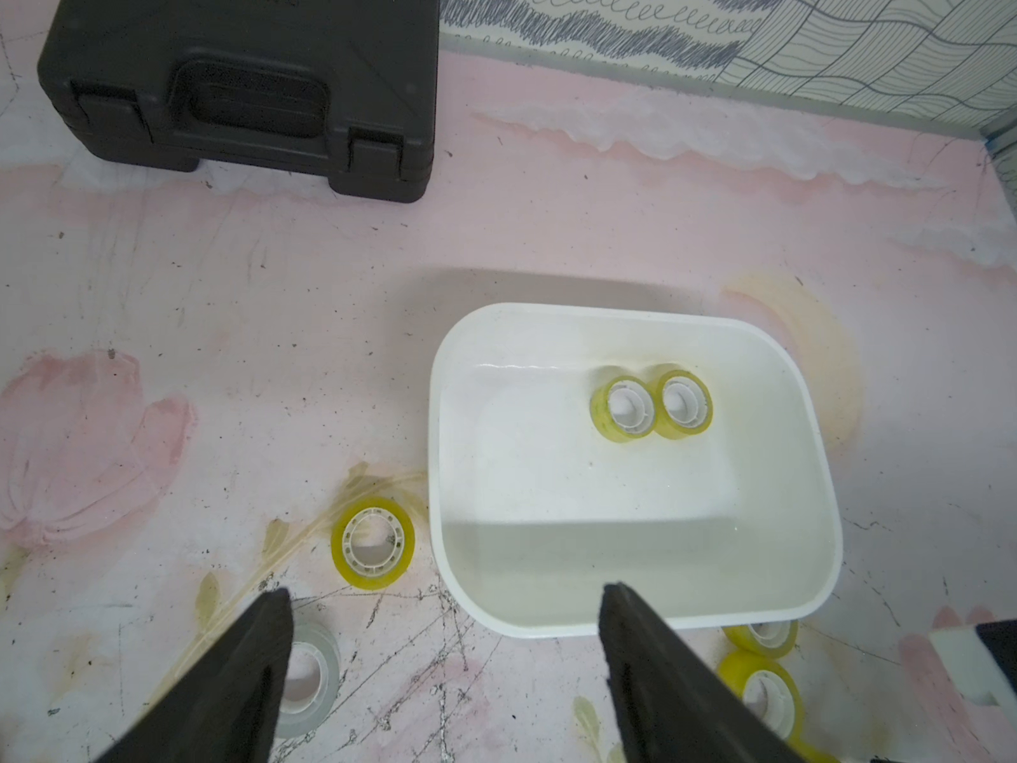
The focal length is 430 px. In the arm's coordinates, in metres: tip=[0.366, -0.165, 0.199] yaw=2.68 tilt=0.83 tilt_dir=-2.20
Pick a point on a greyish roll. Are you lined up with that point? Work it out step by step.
Greyish roll: at (330, 666)
Spot straight below the gripper: (397, 567)
Offset right in the picture ≈ -0.034 m
Offset up in the picture ≈ -0.045 m
Picture right, in the arm's axes = (cos(yaw), sin(yaw)) = (cos(2.68), sin(2.68)) = (-0.895, 0.445)
Picture up, in the arm's axes = (-sin(yaw), cos(yaw)) = (-0.445, -0.895)
Move = offset right * picture right + offset up * picture up = -0.034 * (-0.895, 0.445) + (-0.045) * (-0.445, -0.895) = (0.050, 0.025) m
New position = tip + move = (0.366, -0.165) + (0.050, 0.025) = (0.416, -0.140) m
Distance to move = sqrt(0.050^2 + 0.025^2) = 0.056 m
Lined up (within 0.02 m)? 0.056 >= 0.02, so no
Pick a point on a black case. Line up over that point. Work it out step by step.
Black case: at (238, 99)
Spot straight below the gripper: (397, 567)
Offset right in the picture ≈ -0.117 m
Offset up in the picture ≈ 0.270 m
Picture right, in the arm's axes = (cos(yaw), sin(yaw)) = (cos(2.68), sin(2.68)) = (-0.895, 0.445)
Picture up, in the arm's axes = (-sin(yaw), cos(yaw)) = (-0.445, -0.895)
Move = offset right * picture right + offset up * picture up = -0.117 * (-0.895, 0.445) + 0.270 * (-0.445, -0.895) = (-0.015, -0.294) m
New position = tip + move = (0.366, -0.165) + (-0.015, -0.294) = (0.351, -0.459) m
Distance to move = sqrt((-0.015)^2 + (-0.294)^2) = 0.294 m
Lined up already (within 0.02 m)? 0.294 >= 0.02, so no
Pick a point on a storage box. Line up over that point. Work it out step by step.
Storage box: at (571, 503)
Spot straight below the gripper: (397, 567)
Offset right in the picture ≈ 0.116 m
Offset up in the picture ≈ 0.034 m
Picture right, in the arm's axes = (cos(yaw), sin(yaw)) = (cos(2.68), sin(2.68)) = (-0.895, 0.445)
Picture up, in the arm's axes = (-sin(yaw), cos(yaw)) = (-0.445, -0.895)
Move = offset right * picture right + offset up * picture up = 0.116 * (-0.895, 0.445) + 0.034 * (-0.445, -0.895) = (-0.119, 0.021) m
New position = tip + move = (0.366, -0.165) + (-0.119, 0.021) = (0.247, -0.144) m
Distance to move = sqrt((-0.119)^2 + 0.021^2) = 0.121 m
Lined up already (within 0.02 m)? 0.121 >= 0.02, so no
